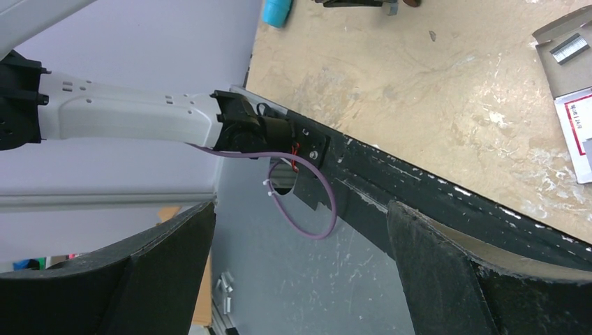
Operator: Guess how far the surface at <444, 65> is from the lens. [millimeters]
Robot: 323
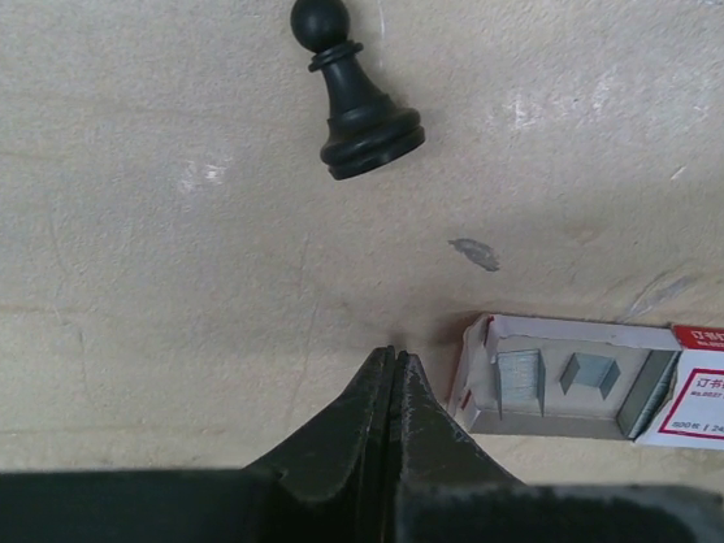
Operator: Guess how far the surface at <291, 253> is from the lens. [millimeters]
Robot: 139
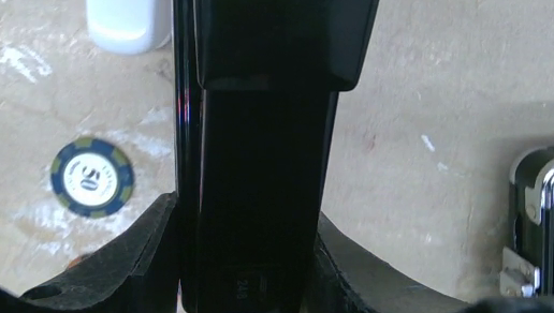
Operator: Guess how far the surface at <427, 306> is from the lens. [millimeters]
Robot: 70
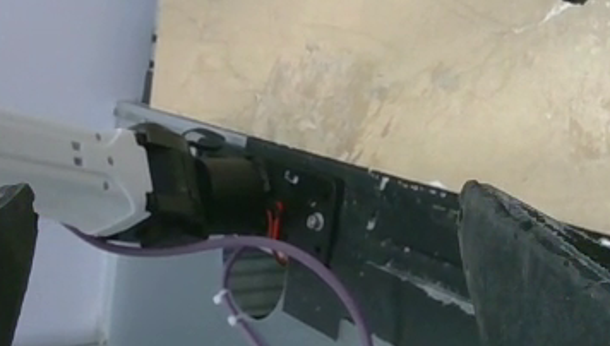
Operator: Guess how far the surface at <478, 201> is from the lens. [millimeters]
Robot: 144
